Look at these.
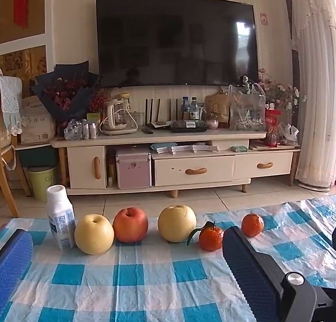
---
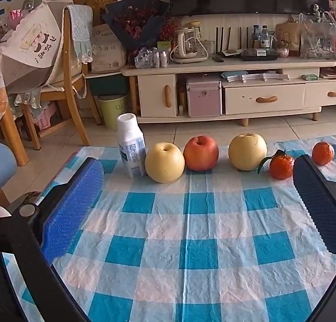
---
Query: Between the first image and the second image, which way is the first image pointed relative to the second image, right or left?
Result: right
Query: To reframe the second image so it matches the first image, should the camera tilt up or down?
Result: up
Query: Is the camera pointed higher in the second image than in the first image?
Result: no
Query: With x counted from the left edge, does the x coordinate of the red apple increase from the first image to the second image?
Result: yes
